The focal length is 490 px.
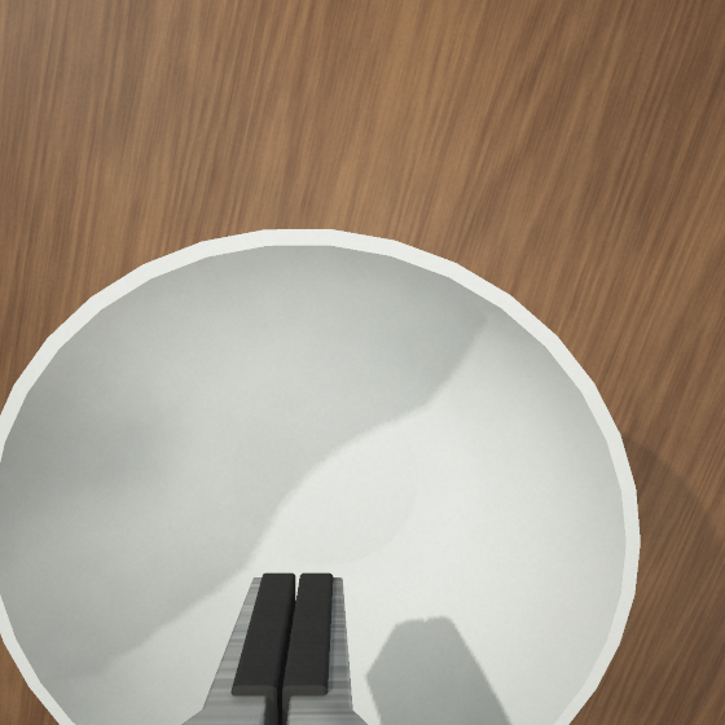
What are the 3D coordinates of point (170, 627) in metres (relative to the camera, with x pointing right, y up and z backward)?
(-0.055, -0.075, -0.140)

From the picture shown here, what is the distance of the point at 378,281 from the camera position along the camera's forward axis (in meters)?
0.111

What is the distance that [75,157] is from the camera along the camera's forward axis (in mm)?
138

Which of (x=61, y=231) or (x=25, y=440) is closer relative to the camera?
(x=25, y=440)

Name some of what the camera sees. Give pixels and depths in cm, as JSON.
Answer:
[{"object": "bowl", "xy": [313, 465], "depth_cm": 15.0}]

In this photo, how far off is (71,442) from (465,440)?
0.103 metres

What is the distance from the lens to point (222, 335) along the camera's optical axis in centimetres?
12.8

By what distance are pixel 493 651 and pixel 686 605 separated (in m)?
0.077

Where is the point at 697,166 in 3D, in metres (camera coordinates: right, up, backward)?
(0.093, 0.055, -0.137)

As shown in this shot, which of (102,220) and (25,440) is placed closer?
(25,440)

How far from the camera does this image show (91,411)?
11.9 centimetres

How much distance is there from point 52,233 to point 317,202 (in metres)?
0.077

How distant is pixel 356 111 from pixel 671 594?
0.180 meters

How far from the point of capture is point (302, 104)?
135 mm

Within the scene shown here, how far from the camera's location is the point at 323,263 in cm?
10.5

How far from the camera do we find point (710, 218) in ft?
0.457

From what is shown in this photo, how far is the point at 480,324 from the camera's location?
109 mm
